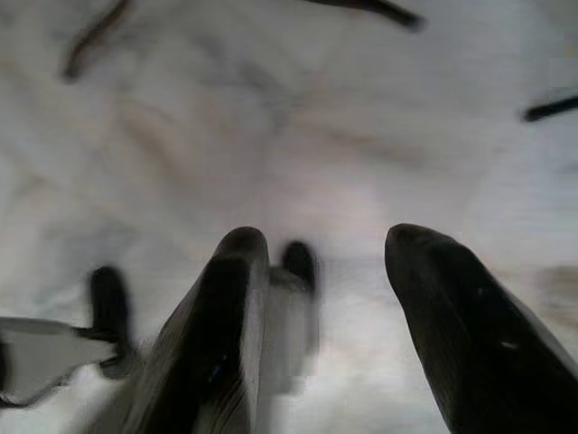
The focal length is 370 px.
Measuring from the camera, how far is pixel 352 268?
604 millimetres

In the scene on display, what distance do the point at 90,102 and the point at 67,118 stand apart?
0.199 ft

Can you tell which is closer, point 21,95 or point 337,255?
point 337,255

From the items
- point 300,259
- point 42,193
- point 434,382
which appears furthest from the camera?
point 42,193

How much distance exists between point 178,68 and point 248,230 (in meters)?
0.717

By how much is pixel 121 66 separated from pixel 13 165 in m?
0.300

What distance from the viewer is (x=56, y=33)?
2.510ft

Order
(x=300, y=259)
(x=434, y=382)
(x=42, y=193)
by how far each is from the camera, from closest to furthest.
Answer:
(x=434, y=382) → (x=300, y=259) → (x=42, y=193)

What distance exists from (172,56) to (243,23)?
0.512ft

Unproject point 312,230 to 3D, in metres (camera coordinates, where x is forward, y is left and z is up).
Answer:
(0.615, -0.040, -0.025)

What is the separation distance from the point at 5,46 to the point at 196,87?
443 mm

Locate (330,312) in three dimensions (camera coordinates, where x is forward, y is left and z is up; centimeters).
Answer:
(60.2, -6.9, -15.9)

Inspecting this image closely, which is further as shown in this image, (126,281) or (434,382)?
(126,281)

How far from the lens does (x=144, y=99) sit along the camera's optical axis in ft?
2.365

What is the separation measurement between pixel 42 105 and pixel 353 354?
78.8 cm

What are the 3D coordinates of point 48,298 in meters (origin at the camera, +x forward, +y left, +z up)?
(0.654, 0.433, -0.149)

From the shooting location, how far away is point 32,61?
2.520ft

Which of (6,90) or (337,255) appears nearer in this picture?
(337,255)

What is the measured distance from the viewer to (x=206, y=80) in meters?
0.701

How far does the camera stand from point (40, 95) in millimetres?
762

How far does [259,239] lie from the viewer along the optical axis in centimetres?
9.7

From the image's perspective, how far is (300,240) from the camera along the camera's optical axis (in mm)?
616

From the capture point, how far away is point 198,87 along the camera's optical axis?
2.304 ft
